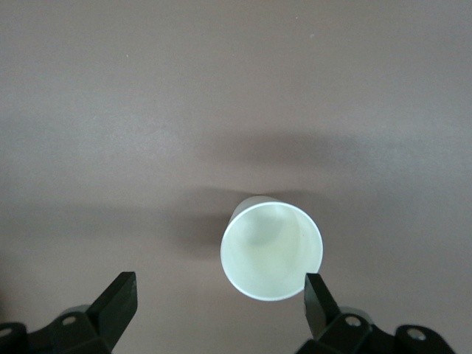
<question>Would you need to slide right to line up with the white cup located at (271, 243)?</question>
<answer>Yes.</answer>
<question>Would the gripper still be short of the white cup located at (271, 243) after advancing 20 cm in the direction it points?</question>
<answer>No.</answer>
